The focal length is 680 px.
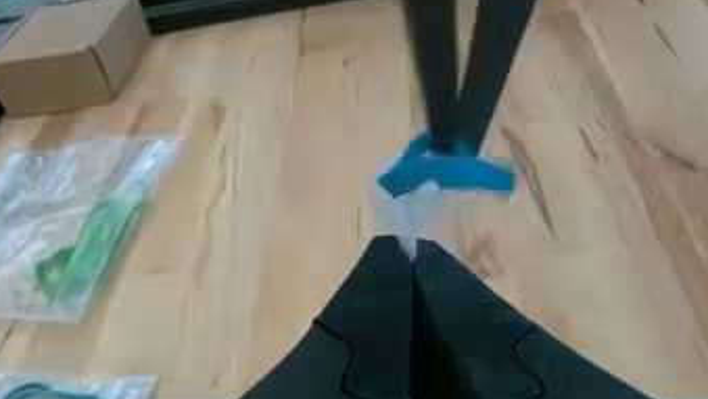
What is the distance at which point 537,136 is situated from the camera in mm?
418

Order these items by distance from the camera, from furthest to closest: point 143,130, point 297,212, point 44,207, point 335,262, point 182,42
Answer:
point 182,42 → point 143,130 → point 44,207 → point 297,212 → point 335,262

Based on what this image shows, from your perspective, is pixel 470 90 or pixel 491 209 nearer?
pixel 470 90

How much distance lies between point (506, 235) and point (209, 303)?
0.535ft

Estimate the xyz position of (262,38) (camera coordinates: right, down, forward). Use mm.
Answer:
(-82, -143, 593)

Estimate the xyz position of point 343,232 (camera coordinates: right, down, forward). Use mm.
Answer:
(-6, 19, 388)

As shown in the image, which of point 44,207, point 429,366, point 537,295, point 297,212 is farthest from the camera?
point 44,207

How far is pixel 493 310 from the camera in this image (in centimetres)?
7.7

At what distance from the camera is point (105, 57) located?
0.552 meters

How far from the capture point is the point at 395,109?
47.1 cm

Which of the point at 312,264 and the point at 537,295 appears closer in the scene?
the point at 537,295

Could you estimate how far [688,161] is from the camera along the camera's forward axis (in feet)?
1.228

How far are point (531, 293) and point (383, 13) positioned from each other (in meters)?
0.330

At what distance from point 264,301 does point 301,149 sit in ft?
0.430

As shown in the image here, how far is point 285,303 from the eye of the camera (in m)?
0.358

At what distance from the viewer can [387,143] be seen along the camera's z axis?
44.3cm

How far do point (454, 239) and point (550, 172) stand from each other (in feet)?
0.240

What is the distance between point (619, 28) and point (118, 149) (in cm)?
38.2

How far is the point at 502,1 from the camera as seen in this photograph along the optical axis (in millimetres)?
139

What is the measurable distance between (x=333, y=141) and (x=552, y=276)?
18.3cm

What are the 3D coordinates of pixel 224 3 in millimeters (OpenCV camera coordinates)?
(-122, -186, 627)

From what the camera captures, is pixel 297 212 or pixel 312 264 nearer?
pixel 312 264

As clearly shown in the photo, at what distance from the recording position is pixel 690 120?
40.1cm
